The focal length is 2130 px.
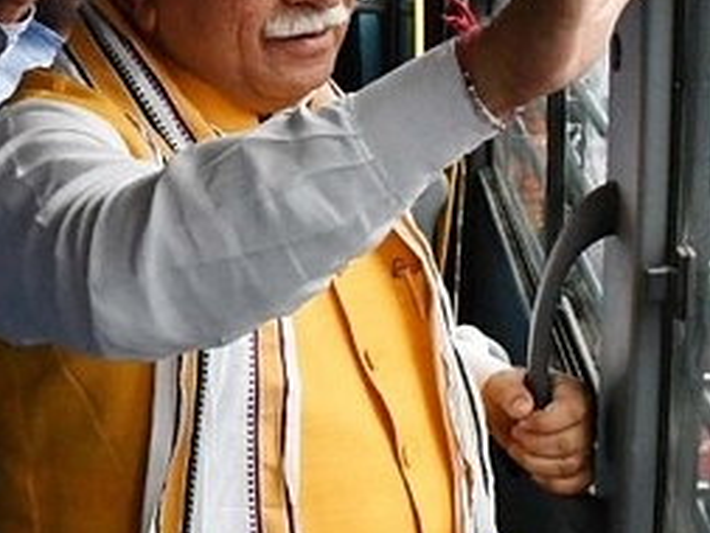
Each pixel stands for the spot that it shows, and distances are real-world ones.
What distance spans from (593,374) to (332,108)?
1.75 m

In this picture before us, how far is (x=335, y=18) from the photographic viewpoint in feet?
5.44

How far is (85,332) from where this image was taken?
1365mm

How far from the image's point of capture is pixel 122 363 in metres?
1.65

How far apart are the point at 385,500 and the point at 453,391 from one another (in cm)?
13

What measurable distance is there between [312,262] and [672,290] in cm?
112

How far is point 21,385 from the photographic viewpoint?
171 centimetres

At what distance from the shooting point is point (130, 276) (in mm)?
1332

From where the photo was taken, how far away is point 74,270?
4.46 feet

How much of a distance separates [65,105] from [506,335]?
2.74 metres

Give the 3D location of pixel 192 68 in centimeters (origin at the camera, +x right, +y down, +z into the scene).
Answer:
(-13, -16, 169)

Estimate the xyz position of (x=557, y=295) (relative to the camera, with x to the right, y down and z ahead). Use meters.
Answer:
(0.23, 0.03, 2.44)

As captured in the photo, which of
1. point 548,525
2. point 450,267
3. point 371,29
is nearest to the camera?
point 548,525

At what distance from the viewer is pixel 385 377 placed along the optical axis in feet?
5.82

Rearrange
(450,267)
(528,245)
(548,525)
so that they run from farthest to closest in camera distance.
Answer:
(450,267) > (528,245) > (548,525)

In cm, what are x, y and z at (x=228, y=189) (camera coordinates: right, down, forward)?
(-8, -5, 133)

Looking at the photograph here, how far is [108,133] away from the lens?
61.5 inches

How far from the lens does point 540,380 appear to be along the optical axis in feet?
7.49

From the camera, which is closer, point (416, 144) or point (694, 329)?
point (416, 144)

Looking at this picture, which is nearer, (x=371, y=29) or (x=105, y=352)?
(x=105, y=352)

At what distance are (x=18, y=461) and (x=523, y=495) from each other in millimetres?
1986

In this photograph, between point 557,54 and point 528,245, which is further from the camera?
point 528,245

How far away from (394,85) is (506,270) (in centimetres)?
300
